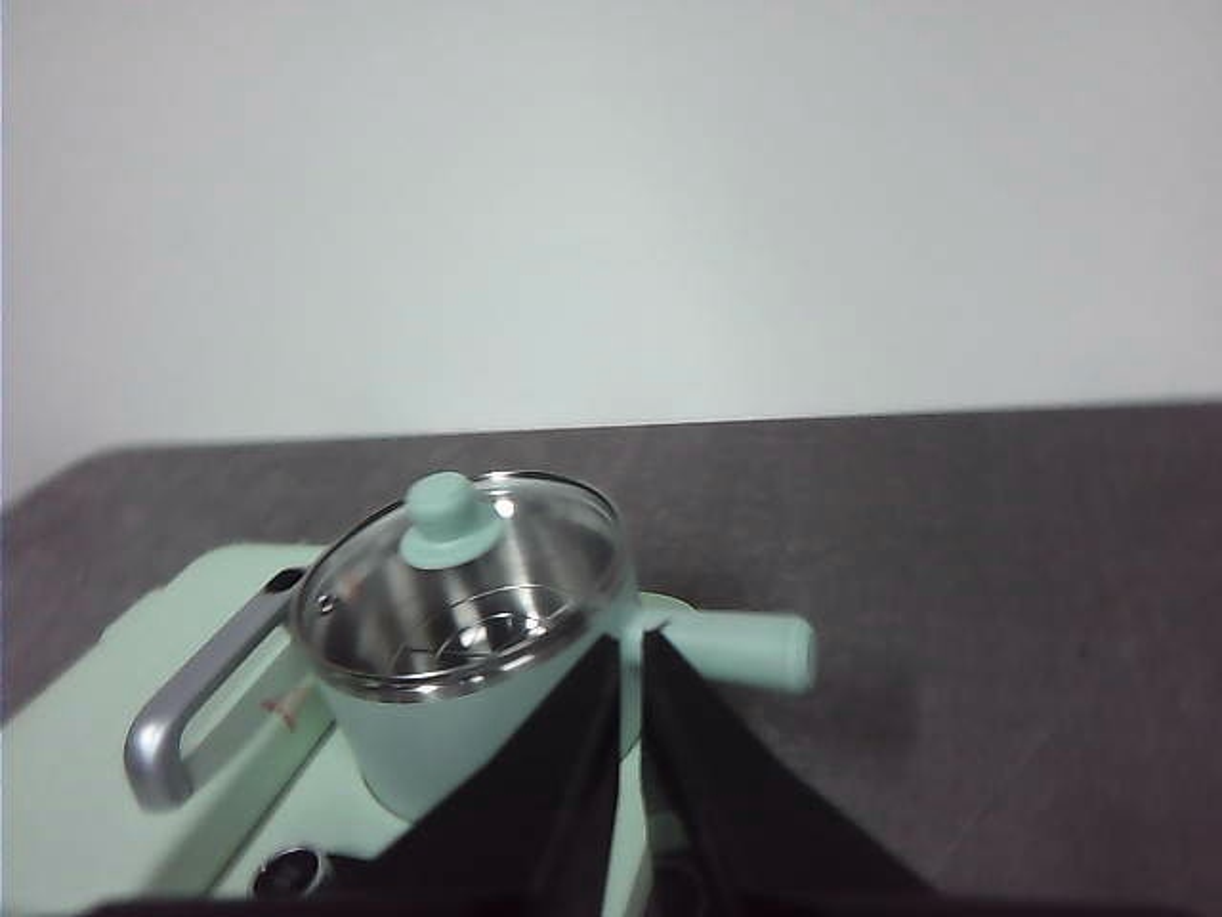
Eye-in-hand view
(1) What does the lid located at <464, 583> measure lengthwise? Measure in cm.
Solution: 15.2 centimetres
